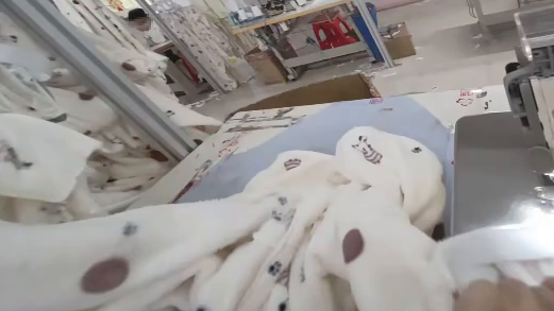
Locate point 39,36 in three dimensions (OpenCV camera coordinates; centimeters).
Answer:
(-43.1, -28.9, 65.9)

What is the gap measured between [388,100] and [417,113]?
0.345ft

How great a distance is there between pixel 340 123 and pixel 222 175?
0.842 ft

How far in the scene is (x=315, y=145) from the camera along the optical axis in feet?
2.12

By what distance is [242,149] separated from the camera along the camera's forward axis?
30.47 inches

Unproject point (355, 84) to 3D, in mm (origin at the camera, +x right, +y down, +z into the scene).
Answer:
(282, -332, 1198)

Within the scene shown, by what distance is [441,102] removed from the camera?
1.956 ft

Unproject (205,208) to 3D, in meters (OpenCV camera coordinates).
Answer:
(-0.070, 0.067, 0.425)

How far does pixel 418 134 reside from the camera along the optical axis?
0.53 metres

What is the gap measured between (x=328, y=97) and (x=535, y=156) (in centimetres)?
99.6

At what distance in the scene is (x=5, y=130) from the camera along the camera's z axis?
1.367ft

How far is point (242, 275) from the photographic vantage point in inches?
14.95

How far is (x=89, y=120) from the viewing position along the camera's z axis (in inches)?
31.20

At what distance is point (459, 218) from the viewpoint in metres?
0.30

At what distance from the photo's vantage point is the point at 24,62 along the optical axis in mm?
452
